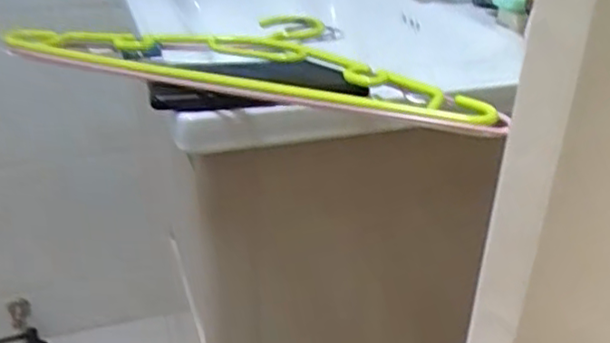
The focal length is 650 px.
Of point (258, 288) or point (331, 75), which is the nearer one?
point (331, 75)

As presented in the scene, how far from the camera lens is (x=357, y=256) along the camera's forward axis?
0.725 meters

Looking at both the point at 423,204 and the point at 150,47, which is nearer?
the point at 150,47

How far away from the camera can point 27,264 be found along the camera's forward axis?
4.730ft

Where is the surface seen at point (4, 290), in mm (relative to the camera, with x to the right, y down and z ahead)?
(-659, 263, 1441)

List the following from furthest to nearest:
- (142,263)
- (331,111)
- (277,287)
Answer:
(142,263)
(277,287)
(331,111)

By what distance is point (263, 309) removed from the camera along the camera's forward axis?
2.783 feet

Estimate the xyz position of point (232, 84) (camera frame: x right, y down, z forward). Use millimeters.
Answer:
(-50, -61, 453)

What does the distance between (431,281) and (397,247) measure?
0.087 meters

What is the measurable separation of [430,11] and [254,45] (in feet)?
1.281

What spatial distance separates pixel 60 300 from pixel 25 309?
0.238 feet

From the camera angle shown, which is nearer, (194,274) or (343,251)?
(343,251)

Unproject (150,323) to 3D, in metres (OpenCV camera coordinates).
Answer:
(-0.342, 0.338, 1.453)

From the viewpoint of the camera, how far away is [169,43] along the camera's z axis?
549mm

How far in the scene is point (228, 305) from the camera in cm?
87.4

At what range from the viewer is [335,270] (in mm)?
754

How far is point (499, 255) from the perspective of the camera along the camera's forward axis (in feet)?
1.128

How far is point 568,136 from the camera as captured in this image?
0.254 metres

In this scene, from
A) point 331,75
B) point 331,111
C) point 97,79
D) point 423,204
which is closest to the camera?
point 331,111

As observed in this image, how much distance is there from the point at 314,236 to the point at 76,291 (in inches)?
37.11

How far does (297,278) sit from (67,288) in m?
0.871

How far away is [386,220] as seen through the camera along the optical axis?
26.22 inches

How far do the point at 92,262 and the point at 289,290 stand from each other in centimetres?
79.0
